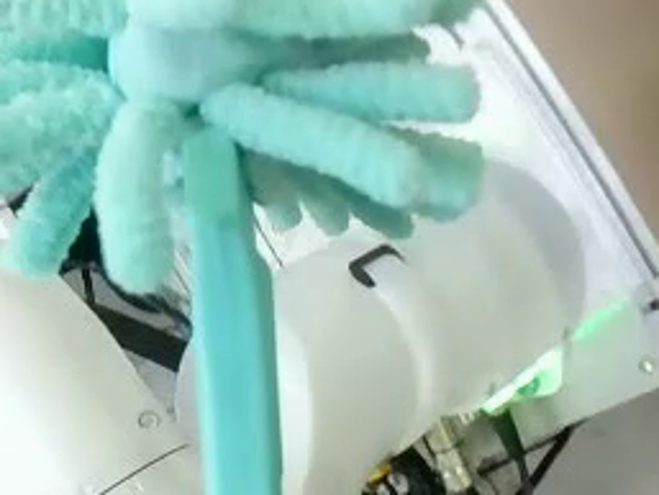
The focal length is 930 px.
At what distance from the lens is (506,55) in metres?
0.540

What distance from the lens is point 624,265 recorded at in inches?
21.13

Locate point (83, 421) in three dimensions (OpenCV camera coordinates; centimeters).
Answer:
(-8.7, 6.1, 31.4)

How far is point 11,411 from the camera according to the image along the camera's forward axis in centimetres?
30.1

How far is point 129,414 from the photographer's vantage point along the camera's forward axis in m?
0.331

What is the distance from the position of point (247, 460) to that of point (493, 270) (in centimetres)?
39.5

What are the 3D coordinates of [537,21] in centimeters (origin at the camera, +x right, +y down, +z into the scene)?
(9.0, -9.8, 38.5)

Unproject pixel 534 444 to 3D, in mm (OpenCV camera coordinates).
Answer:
(135, 125, 583)

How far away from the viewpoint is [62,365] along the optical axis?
317 millimetres

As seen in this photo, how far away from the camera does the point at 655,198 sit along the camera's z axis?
14.83 inches

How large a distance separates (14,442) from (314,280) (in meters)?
0.177

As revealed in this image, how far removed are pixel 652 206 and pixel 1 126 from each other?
1.038 feet

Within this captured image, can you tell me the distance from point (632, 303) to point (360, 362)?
0.702ft

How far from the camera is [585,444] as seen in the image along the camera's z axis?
4.741 ft

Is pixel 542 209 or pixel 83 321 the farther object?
pixel 542 209

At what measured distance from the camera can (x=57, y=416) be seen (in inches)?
12.15

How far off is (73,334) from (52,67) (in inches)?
8.58

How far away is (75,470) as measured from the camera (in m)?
0.307

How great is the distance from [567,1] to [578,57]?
0.024 meters
